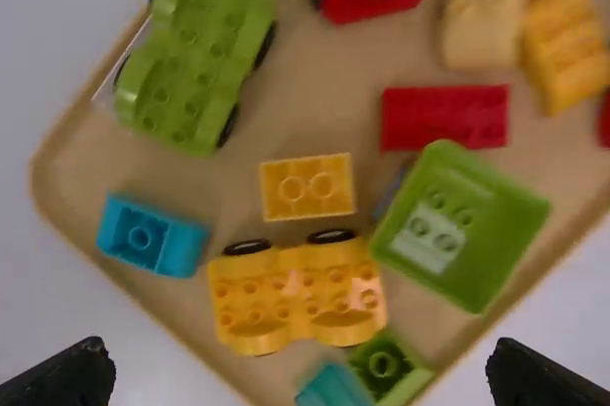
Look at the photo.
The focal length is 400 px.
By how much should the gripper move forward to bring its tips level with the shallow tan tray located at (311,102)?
It's 16.5 cm.

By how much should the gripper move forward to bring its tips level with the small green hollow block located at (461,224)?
It's 11.5 cm.

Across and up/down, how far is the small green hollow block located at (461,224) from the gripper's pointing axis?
It's 8.7 cm right and 2.2 cm down.

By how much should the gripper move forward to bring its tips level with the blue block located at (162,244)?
It's 12.4 cm.

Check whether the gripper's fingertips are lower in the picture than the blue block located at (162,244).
Yes.

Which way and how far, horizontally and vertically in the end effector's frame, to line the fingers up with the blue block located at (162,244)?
Move the gripper 7.6 cm left and 4.0 cm down.

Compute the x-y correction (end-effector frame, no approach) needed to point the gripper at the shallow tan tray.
Approximately 0.8 cm right and 3.2 cm up.

